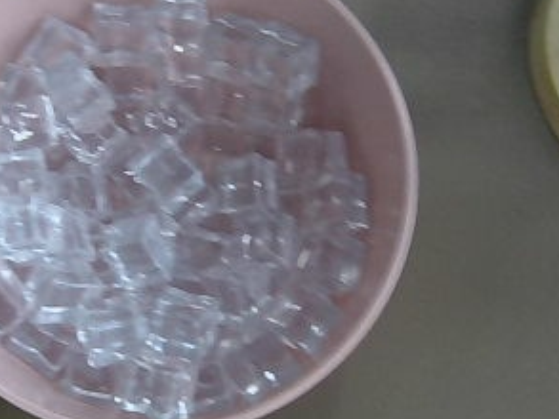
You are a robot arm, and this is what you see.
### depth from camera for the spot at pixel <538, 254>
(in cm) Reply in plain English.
The camera is 42.3 centimeters from the spot at pixel <538, 254>.

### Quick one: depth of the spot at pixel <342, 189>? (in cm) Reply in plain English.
The depth is 36.9 centimeters.

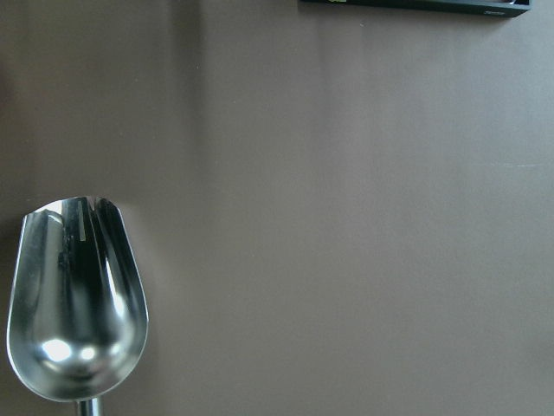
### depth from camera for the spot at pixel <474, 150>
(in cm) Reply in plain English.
The camera is 37.1 centimeters from the spot at pixel <474, 150>.

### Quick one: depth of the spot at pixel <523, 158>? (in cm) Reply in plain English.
The depth is 37.9 centimeters.

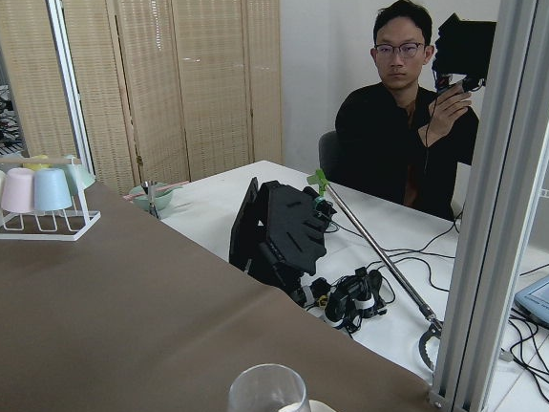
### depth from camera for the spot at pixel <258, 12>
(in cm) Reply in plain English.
The camera is 230.0 centimeters from the spot at pixel <258, 12>.

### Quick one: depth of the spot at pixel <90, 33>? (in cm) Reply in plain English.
The depth is 160.3 centimeters.

